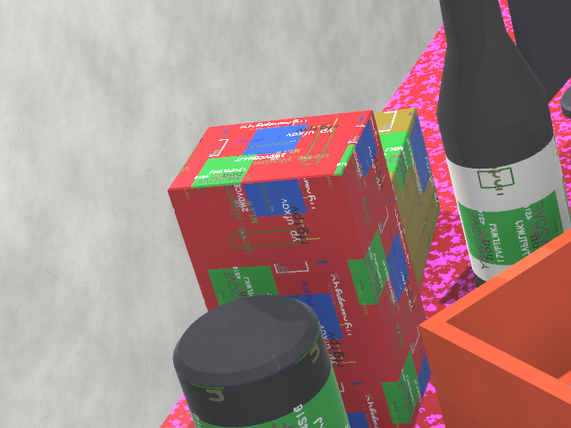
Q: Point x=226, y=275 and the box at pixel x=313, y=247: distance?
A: 5.4 cm.
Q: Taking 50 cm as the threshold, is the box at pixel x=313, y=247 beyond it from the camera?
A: Yes.
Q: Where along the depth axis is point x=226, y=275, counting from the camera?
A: 83.7 cm.
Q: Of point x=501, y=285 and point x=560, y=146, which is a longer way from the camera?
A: Point x=560, y=146.
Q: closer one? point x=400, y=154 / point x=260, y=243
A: Point x=260, y=243.
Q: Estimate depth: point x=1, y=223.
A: 115.7 cm.
